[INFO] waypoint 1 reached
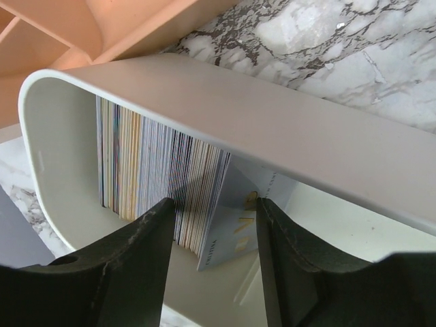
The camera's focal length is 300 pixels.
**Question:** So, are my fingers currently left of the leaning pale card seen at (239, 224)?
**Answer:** Yes

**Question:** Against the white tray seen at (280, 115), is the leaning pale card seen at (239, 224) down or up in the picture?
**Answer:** Down

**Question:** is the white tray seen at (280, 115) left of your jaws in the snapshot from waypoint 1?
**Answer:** No

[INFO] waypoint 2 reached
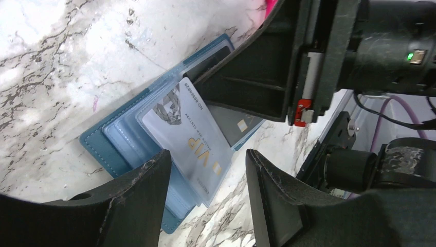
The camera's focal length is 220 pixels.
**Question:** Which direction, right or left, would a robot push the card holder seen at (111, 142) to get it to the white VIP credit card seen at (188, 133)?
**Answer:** Right

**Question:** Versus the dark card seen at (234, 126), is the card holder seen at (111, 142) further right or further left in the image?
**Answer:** Left

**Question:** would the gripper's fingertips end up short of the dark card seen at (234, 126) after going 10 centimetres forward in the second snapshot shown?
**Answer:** No

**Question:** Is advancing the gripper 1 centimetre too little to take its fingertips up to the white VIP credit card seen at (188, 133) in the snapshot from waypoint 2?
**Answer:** Yes

